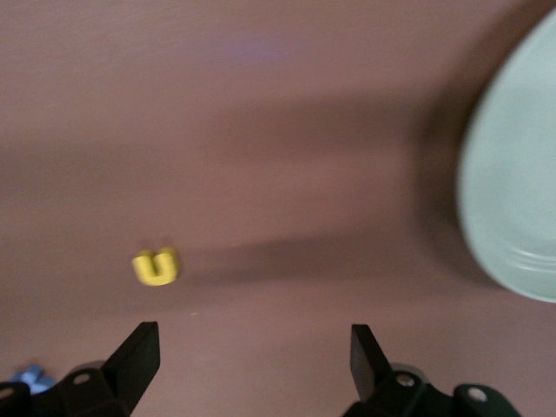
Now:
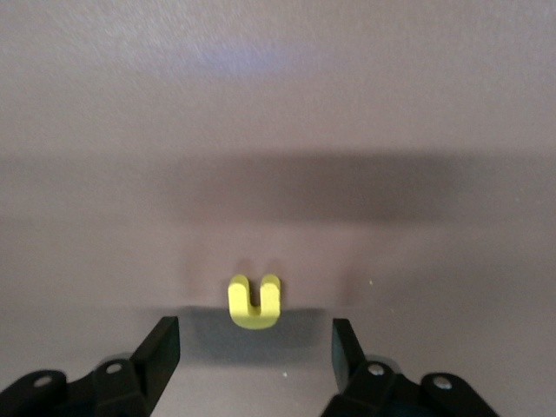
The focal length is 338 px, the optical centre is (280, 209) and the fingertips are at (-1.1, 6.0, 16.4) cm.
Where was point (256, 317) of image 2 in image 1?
[158, 277]
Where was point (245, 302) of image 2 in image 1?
[148, 268]
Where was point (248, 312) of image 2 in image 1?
[152, 274]
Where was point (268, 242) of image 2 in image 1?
[158, 225]
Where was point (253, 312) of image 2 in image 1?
[156, 274]
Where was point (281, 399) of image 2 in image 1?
[194, 330]
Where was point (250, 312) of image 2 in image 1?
[154, 274]
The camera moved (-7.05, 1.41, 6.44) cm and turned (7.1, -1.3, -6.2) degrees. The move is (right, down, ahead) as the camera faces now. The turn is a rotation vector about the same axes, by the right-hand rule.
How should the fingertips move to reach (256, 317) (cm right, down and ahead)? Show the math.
Same point in image 1: (158, 277)
Lens distortion: small
With the camera's turn undone = (158, 277) rotated by (-7.1, 1.3, 6.2) degrees = (154, 307)
Parallax in x = 154 - 256 = -102 px
Pixels from centre = 154 - 280 = -126 px
Depth = (focal length * move right - pixels from centre * move ahead) / parallax = (338 * (-7.05) - (-126) * 6.44) / (-102) = (-2382.9 - (-811.44)) / (-102) = -1571.46 / (-102) = 15.4 cm
Right of the camera = (x - centre x) * depth / focal length = (256 - 280) * 15.4 / 338 = -1.1 cm
Down from the camera = (y - centre y) * depth / focal length = (317 - 209) * 15.4 / 338 = 4.9 cm
From the fingertips = (right, down, depth) - fingertips = (-1.1, 4.9, 15.4) - (-1.1, 6.0, 16.4) = (0.0, -1.1, -1.0) cm
Between the fingers? maybe
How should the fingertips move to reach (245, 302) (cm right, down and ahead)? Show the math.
Same point in image 1: (148, 268)
Lens distortion: small
With the camera's turn undone = (148, 268) rotated by (-7.1, 1.3, 6.2) degrees = (145, 297)
Parallax in x = 145 - 245 = -100 px
Pixels from centre = 145 - 280 = -135 px
Depth = (focal length * move right - pixels from centre * move ahead) / parallax = (338 * (-7.05) - (-135) * 6.44) / (-100) = (-2382.9 - (-869.4)) / (-100) = -1513.5 / (-100) = 15.1 cm
Right of the camera = (x - centre x) * depth / focal length = (245 - 280) * 15.1 / 338 = -1.6 cm
Down from the camera = (y - centre y) * depth / focal length = (302 - 209) * 15.1 / 338 = 4.2 cm
From the fingertips = (right, down, depth) - fingertips = (-1.6, 4.2, 15.1) - (-1.1, 6.0, 16.4) = (-0.5, -1.8, -1.3) cm
Between the fingers? no
